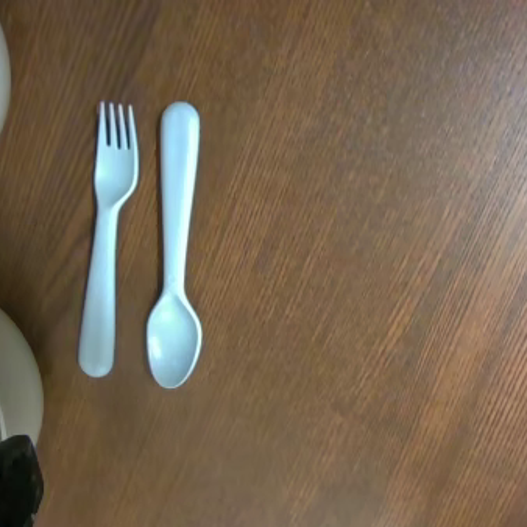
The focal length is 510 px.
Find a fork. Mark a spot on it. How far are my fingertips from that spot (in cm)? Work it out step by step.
Where the fingertips would meet: at (281, 464), depth ≈ 9.5 cm
Fork: at (116, 176), depth ≈ 28.9 cm
Forward = object depth - fingertip depth = 28.9 - 9.5 = 19.4 cm
Right of the fingertips ≈ -9.5 cm
Down from the fingertips ≈ -9.3 cm
Distance = √(forward² + right² + down²) = √(19.4² + (-9.5)² + (-9.3)²) = 23.5 cm
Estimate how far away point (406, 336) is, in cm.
28.7
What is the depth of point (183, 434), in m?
0.31
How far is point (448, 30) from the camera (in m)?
0.26
